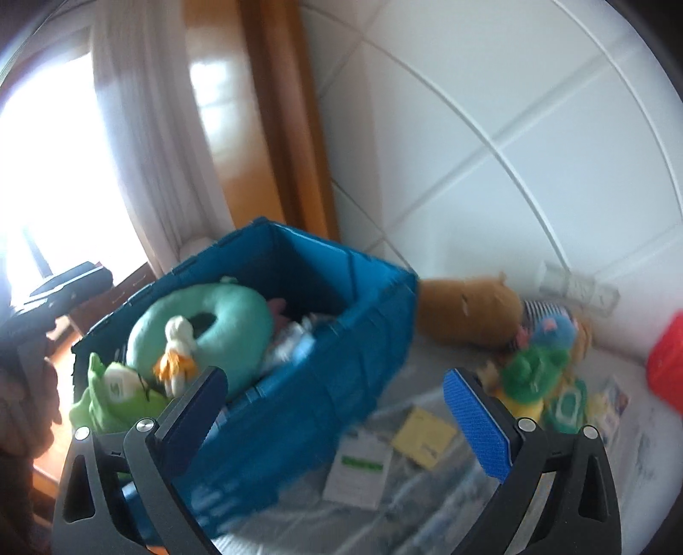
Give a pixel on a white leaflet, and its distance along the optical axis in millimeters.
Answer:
[359,470], 403 millimeters

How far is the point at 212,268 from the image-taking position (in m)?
0.524

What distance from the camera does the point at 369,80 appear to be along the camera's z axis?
1.598 ft

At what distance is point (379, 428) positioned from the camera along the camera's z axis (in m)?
0.464

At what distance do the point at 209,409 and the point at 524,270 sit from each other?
0.730 metres

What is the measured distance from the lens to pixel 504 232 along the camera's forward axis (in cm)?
54.9

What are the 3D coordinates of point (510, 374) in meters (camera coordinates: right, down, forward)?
(0.301, 0.144, 0.371)

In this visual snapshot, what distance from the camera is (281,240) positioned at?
573 millimetres

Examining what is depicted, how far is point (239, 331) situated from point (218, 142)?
2.297 ft

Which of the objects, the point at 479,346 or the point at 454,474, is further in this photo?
the point at 479,346

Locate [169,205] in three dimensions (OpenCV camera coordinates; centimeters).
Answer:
(-91.7, -47.3, 115.7)

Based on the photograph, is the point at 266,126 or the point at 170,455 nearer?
the point at 170,455

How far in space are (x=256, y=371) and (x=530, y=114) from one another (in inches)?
28.80

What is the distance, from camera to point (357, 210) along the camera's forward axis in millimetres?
773

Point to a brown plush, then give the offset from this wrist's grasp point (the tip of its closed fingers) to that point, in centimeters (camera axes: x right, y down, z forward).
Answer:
(465, 312), offset (27.6, 0.7, 39.2)

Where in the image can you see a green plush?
(115, 393)

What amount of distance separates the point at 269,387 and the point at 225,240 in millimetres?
400

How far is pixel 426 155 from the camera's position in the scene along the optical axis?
54.9cm

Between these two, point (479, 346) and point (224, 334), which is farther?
point (479, 346)

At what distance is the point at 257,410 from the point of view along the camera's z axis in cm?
23.2
